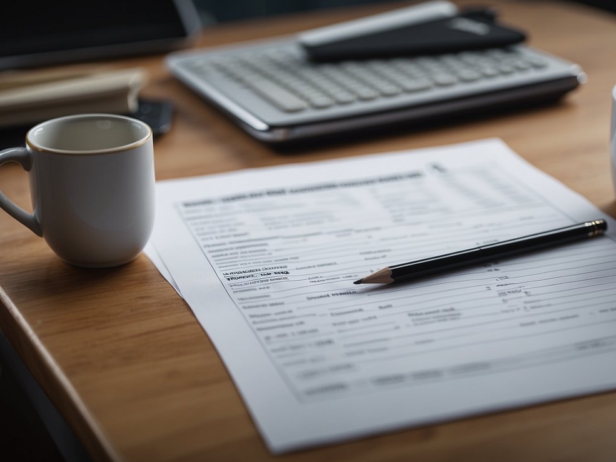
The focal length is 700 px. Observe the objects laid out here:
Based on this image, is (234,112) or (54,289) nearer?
(54,289)

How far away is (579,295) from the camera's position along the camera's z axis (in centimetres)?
44

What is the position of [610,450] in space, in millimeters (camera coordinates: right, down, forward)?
(141, 103, 323)

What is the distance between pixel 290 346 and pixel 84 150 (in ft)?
0.63

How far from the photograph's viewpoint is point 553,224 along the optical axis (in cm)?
53

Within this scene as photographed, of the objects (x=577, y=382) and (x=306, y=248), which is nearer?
(x=577, y=382)

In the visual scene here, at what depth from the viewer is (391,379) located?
0.37m

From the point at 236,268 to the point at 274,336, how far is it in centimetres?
9

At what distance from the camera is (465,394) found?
353 millimetres

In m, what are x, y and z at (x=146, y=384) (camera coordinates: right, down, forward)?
(-0.09, 0.08, 0.37)

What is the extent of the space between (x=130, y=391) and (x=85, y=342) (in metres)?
0.06

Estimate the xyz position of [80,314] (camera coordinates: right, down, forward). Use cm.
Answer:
(-14, 5, 43)

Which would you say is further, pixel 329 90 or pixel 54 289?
pixel 329 90

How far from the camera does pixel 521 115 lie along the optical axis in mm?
757

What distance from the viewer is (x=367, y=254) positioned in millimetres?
494

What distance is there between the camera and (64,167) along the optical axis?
0.44 m

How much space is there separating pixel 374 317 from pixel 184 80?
486 mm

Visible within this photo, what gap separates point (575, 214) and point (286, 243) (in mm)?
230

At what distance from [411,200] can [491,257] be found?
0.38 ft

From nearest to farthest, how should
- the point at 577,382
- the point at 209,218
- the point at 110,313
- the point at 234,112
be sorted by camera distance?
the point at 577,382 → the point at 110,313 → the point at 209,218 → the point at 234,112

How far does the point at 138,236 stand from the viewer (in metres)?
0.47

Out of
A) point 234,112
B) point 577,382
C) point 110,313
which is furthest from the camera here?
point 234,112

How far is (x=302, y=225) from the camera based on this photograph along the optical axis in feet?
1.76
